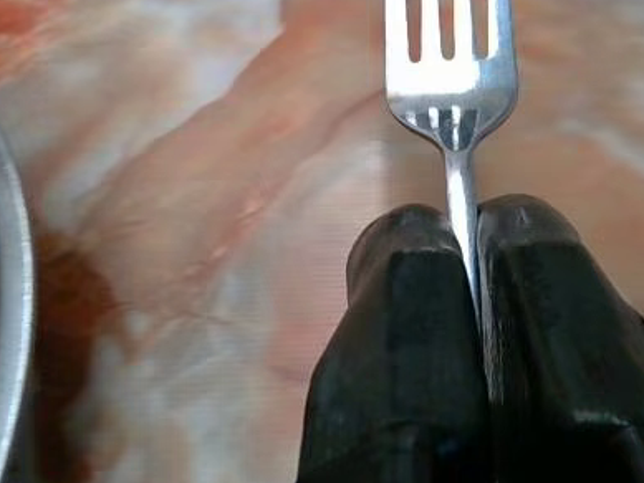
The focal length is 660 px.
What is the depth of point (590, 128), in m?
0.167
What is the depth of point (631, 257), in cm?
14.5
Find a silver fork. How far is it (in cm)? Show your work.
Pixel: (456, 100)
Edges: (386, 92), (517, 89)
Size in the image = √((517 − 386)² + (92 − 89)²) = 131 px
True size ≈ 2.4 cm
Distance = focal length × true size ÷ size in the image = 660 × 2.4 ÷ 131 = 12.1 cm
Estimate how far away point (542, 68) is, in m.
0.180
